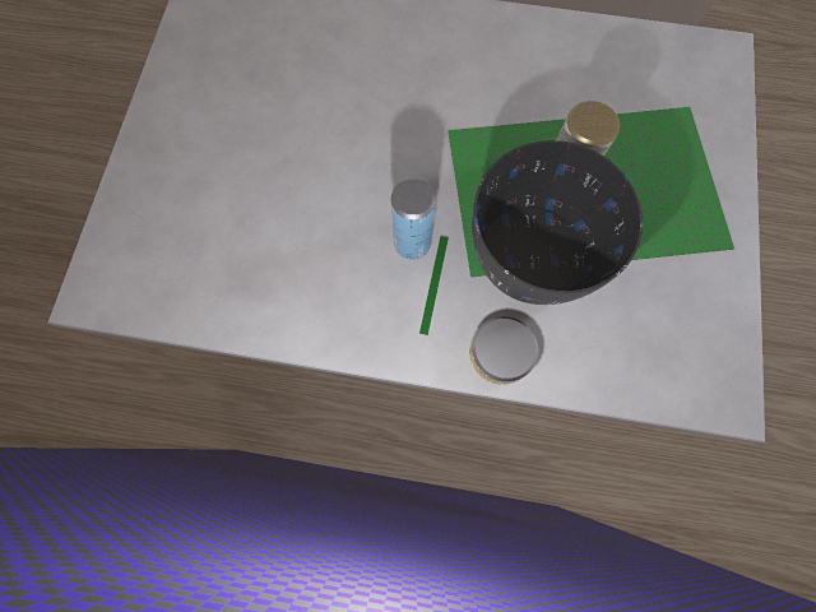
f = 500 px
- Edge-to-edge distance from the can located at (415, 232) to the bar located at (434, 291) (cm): 1.0
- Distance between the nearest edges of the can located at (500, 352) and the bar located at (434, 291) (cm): 5.7
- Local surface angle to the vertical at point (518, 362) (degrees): 90
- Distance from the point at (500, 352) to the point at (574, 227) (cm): 22.2
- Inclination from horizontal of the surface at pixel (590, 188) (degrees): 80
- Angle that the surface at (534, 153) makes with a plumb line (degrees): 3
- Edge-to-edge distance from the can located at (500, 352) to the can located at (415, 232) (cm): 12.8
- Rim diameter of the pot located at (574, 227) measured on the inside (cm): 19.1
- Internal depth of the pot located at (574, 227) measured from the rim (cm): 12.0
